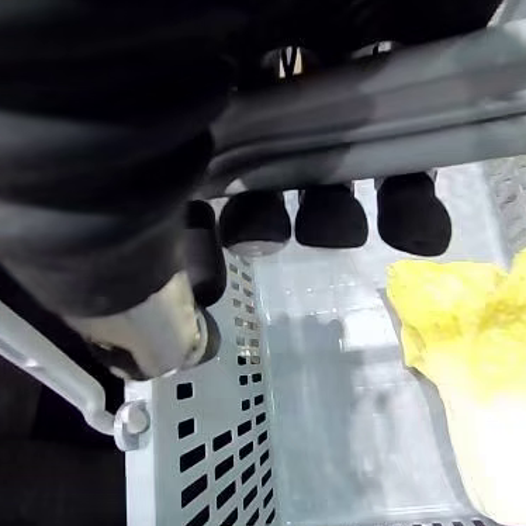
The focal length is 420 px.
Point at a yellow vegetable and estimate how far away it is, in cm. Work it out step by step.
Location: (474, 319)
Endpoints: (468, 263), (497, 520)
Span in pixels = √((497 - 468)² + (520 - 263)²) = 259 px
True span ≈ 16.1 cm
Depth = focal length · true span / span in pixels = 420 · 16.1 / 259 = 26.1 cm
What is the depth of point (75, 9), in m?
0.040
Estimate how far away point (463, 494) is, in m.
0.289
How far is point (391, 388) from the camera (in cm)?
32.0
